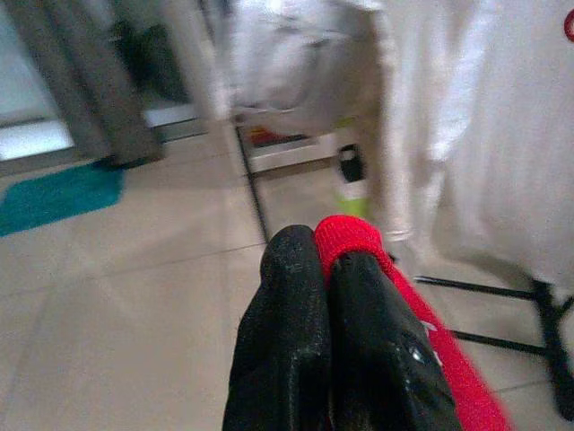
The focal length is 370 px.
**Question:** Estimate the distance from the camera to the surface at column 439, row 101. [centimeters]
**Answer:** I'd estimate 39.5 cm.

**Question:** depth from camera for the surface at column 82, row 372
[centimeters]
**Answer:** Looks like 88.0 cm.

**Question:** Tell me how far into the scene the surface at column 55, row 347 sits, measured from the camera. [centimeters]
**Answer:** Roughly 92.9 cm.

